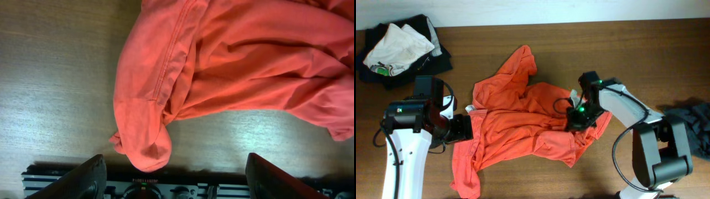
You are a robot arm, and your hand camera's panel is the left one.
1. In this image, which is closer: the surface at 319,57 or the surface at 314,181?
the surface at 319,57
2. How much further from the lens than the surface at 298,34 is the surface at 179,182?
69 mm
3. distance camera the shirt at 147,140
267 mm
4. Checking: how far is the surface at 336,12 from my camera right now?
252 mm
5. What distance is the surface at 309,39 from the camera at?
259 mm
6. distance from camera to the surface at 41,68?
257 mm
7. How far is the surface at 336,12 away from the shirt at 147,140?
327 mm
